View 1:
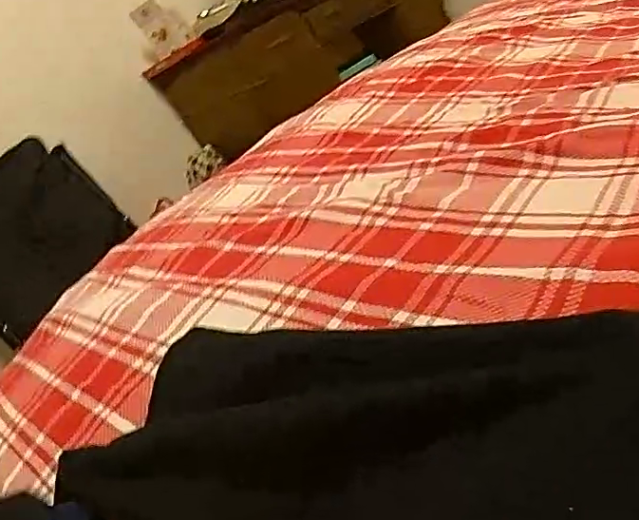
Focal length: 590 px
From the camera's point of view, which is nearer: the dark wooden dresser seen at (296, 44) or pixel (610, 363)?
Pixel (610, 363).
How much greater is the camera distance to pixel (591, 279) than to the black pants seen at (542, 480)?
0.072 meters.
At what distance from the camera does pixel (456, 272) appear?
0.295 meters.
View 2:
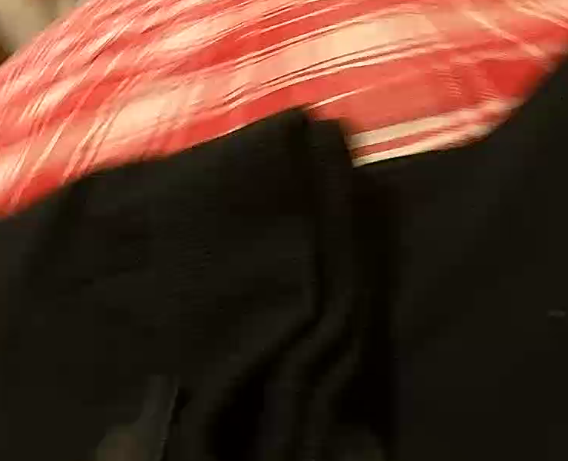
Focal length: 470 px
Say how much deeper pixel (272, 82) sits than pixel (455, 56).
0.049 meters.
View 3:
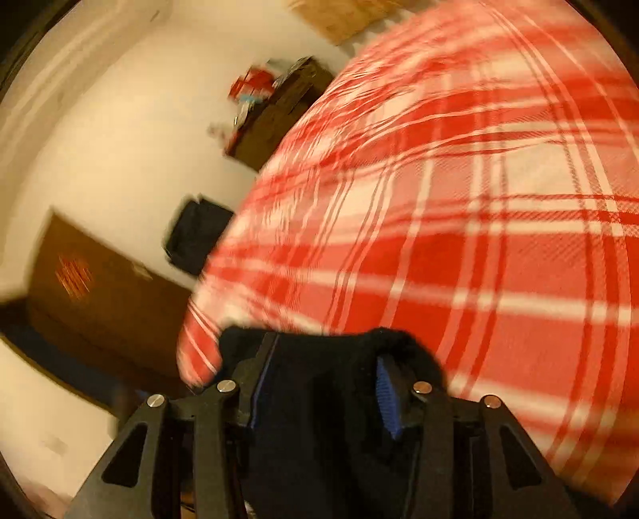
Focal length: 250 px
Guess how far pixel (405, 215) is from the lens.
0.156 meters.
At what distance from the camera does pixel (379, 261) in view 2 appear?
0.134 meters.
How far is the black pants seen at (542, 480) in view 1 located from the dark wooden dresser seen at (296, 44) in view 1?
1.928 meters.
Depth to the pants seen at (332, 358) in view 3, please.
0.145 meters.
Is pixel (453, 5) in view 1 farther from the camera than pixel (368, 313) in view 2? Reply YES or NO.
YES.
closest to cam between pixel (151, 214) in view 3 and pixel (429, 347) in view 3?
Pixel (429, 347) in view 3.
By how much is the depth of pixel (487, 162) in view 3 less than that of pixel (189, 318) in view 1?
0.268 meters.
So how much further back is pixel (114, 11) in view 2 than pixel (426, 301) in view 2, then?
0.670 meters.
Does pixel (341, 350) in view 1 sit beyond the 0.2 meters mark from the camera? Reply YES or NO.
YES.
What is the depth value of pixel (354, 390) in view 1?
0.221 meters.
